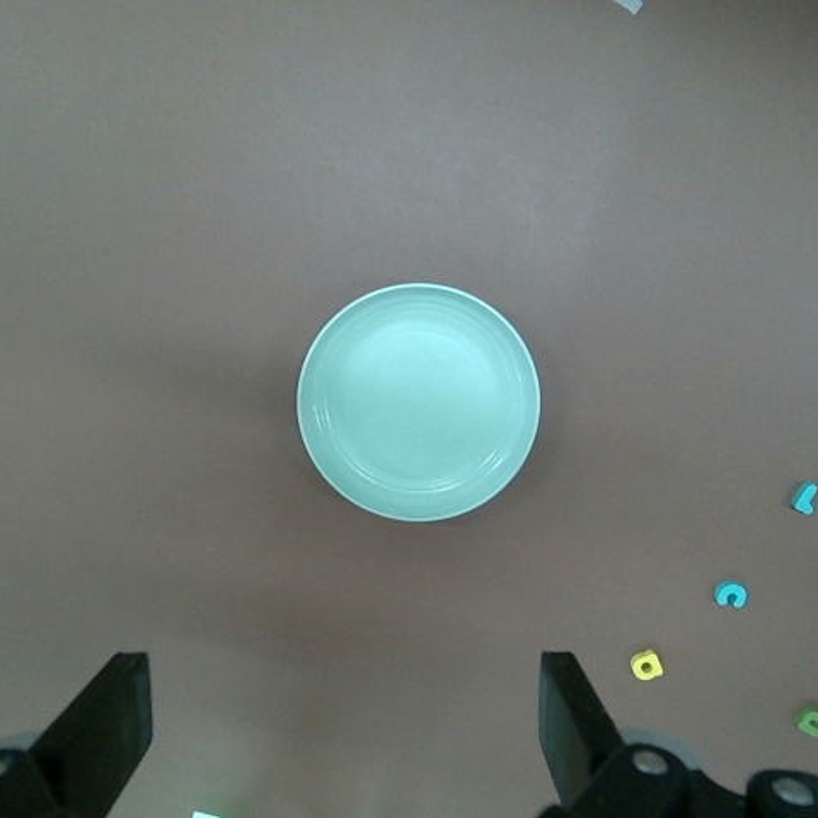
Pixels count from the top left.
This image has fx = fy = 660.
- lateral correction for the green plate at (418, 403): Right.
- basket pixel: Basket not found.
